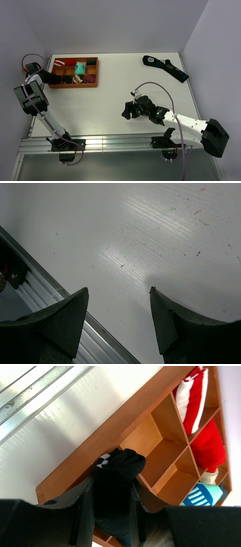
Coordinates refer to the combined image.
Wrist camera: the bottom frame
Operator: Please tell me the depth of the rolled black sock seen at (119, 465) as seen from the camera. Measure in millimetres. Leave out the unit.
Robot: 125
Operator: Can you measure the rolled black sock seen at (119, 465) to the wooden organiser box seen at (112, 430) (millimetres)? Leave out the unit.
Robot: 47
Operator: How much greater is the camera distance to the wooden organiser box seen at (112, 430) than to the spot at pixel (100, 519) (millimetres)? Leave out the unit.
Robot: 28
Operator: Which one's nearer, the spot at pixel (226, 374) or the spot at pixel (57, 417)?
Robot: spot at pixel (57, 417)
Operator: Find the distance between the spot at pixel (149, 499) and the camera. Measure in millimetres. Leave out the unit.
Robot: 82
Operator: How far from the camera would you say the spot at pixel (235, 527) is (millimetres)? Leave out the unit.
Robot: 31
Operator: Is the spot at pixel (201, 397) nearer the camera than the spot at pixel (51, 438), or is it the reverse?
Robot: spot at pixel (51, 438)
